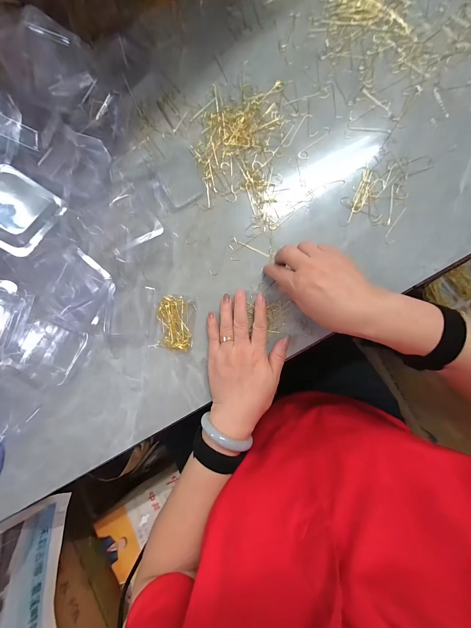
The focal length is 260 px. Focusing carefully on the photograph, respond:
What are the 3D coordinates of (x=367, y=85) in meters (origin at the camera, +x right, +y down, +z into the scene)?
(0.202, -0.350, 0.392)

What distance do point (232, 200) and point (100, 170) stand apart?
191 mm

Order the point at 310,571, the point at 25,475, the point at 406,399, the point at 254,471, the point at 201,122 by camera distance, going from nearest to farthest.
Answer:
the point at 310,571
the point at 254,471
the point at 25,475
the point at 201,122
the point at 406,399

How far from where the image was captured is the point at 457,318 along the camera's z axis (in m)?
0.250

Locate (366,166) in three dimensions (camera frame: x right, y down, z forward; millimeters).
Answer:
(190, -213, 370)

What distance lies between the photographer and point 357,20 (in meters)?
0.404

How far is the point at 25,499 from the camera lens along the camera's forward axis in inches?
13.37

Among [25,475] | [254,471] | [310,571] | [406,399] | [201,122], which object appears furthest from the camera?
[406,399]

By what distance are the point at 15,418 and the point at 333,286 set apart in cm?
45.1

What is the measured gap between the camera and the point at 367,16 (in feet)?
1.327

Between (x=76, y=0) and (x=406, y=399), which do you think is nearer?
(x=76, y=0)

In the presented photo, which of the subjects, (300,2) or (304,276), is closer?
(304,276)

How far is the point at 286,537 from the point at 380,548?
7.1 centimetres

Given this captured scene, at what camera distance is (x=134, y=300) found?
36.4cm

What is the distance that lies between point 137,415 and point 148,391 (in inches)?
1.33

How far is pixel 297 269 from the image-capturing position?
0.955ft

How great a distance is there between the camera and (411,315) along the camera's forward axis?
0.249 meters

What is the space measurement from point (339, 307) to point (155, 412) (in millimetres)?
268

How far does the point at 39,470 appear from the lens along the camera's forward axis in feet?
1.123

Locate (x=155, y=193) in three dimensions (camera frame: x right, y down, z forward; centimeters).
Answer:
(-11.9, -18.0, 38.3)

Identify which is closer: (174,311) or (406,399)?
(174,311)

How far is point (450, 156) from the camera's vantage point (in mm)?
369

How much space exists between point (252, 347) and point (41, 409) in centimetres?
30.2
